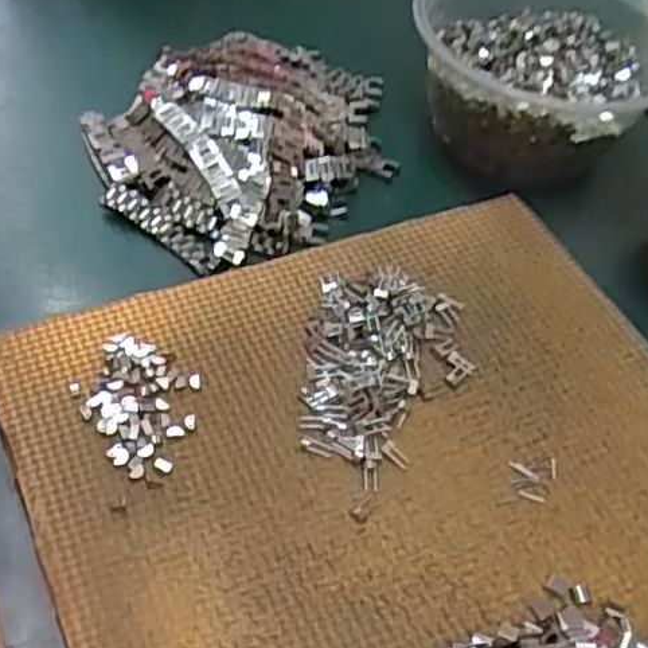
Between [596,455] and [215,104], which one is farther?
[215,104]

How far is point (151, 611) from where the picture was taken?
10.42 inches

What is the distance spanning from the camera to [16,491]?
0.290 m

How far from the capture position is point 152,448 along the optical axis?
0.991 ft

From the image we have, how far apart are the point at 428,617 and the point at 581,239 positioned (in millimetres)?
238

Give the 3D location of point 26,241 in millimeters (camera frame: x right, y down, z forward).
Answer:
(-141, -39, 380)

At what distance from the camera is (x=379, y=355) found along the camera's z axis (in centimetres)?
34.2

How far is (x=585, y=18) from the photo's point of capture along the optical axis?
46.5 cm

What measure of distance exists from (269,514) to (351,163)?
0.200 m

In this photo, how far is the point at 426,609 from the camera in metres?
0.279

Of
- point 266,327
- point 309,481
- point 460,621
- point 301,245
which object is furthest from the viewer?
point 301,245

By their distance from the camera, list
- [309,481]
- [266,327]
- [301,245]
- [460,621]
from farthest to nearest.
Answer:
1. [301,245]
2. [266,327]
3. [309,481]
4. [460,621]

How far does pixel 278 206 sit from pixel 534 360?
5.27 inches

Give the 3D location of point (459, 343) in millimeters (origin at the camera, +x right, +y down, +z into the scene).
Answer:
(56, 9, 355)

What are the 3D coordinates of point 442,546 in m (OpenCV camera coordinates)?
(0.043, 0.080, 0.296)

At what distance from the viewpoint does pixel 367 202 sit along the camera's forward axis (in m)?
0.422

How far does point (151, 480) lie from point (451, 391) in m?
0.127

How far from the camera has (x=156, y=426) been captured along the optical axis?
0.307m

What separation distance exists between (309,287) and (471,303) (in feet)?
0.233

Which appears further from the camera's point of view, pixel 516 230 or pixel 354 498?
pixel 516 230

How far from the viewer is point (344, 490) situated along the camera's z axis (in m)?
0.304

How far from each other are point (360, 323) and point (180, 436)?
9.2cm

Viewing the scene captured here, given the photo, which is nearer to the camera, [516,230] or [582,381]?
[582,381]
